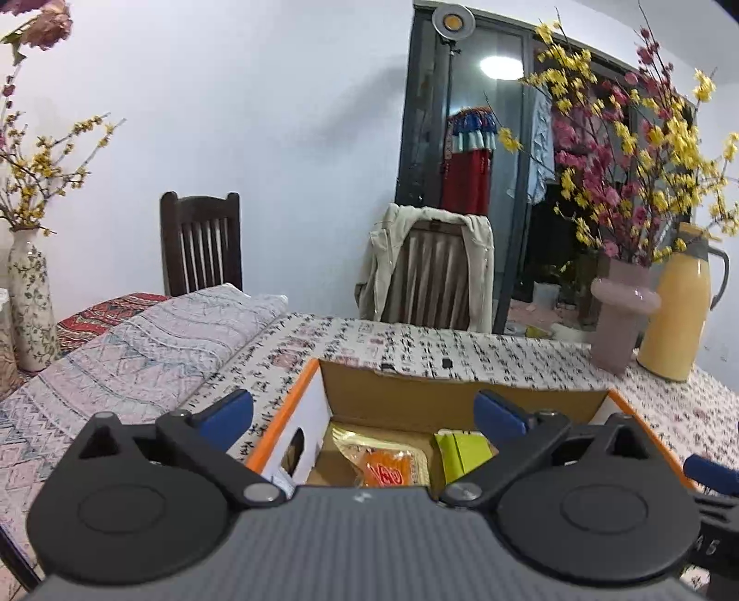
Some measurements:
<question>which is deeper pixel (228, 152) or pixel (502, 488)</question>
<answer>Pixel (228, 152)</answer>
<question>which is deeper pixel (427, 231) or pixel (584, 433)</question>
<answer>Pixel (427, 231)</answer>
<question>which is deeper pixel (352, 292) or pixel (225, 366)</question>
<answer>Pixel (352, 292)</answer>
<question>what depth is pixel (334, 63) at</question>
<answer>Approximately 154.1 centimetres</answer>
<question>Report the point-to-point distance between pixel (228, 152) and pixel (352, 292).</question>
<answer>Approximately 107.1 centimetres</answer>
